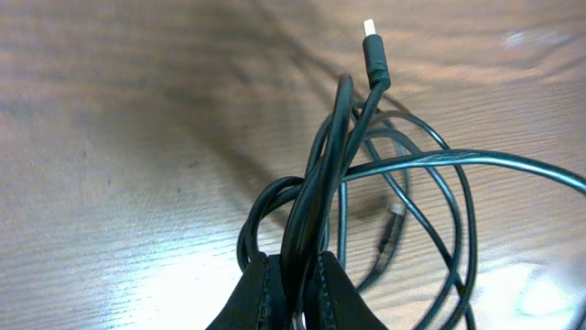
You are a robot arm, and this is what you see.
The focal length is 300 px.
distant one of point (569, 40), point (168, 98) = point (569, 40)
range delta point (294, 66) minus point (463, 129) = -50 mm
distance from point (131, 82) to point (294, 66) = 106 mm
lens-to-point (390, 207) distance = 236 mm
